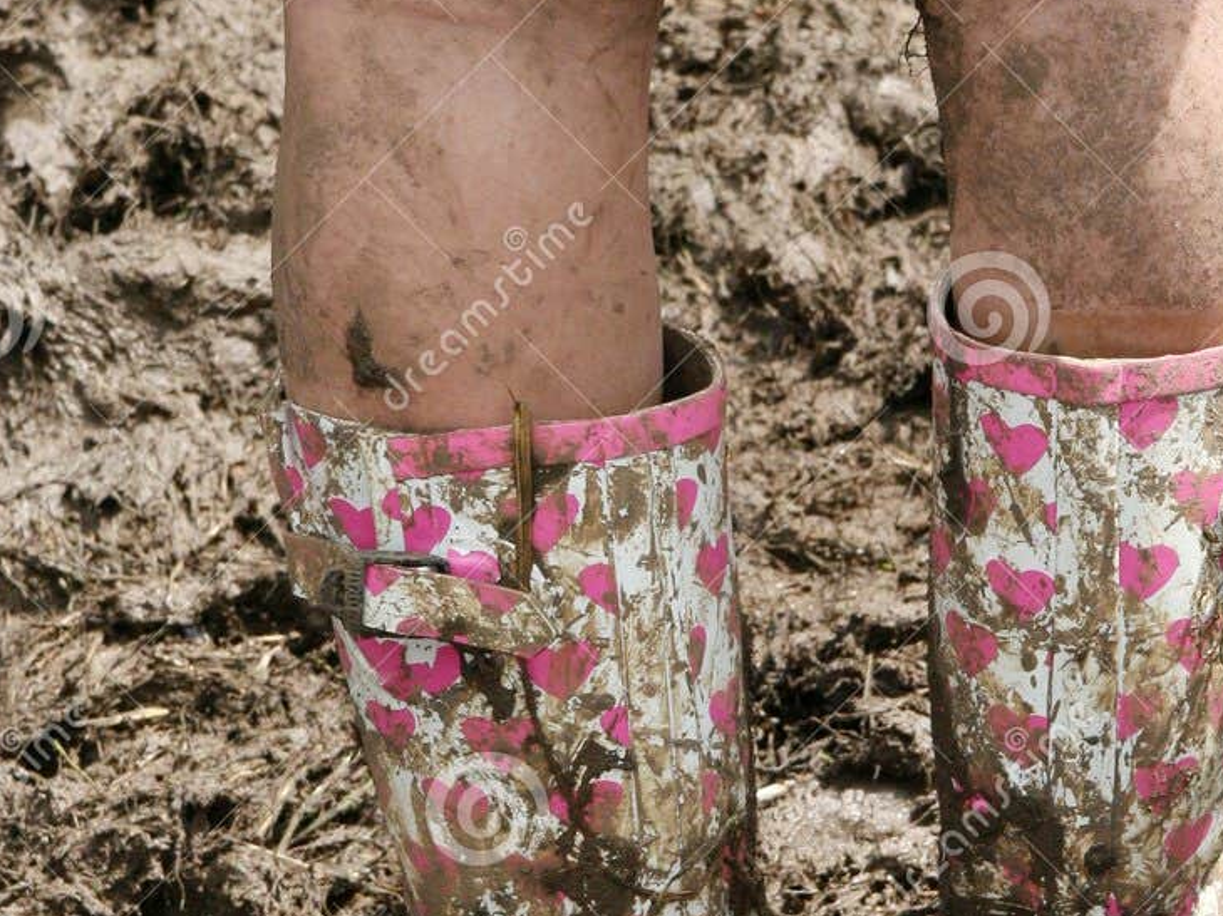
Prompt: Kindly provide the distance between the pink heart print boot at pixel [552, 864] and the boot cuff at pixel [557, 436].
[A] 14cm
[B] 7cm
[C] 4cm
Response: [A]

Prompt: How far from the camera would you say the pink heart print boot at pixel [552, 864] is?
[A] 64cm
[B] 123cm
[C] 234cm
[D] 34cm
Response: [B]

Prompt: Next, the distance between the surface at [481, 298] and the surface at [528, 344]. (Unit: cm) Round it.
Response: 2cm

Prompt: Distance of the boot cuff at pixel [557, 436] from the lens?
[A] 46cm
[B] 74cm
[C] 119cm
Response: [C]

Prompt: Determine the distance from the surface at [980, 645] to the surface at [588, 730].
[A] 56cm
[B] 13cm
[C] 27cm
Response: [B]

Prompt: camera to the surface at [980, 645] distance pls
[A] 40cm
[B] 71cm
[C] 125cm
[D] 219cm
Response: [C]

